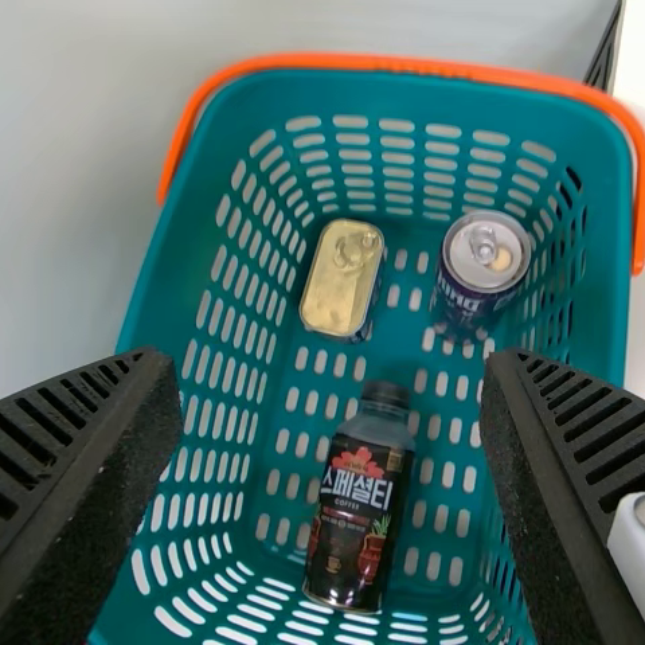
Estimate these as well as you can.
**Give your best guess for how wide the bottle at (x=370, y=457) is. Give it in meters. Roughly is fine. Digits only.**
0.06

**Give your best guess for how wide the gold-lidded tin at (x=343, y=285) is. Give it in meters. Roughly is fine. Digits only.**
0.06

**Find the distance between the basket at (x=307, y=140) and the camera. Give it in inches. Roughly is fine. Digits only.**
16

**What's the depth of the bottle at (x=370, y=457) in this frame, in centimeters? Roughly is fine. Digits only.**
38

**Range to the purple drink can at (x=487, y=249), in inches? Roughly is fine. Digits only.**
13

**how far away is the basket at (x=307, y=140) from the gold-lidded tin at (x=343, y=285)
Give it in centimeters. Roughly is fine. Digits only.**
12

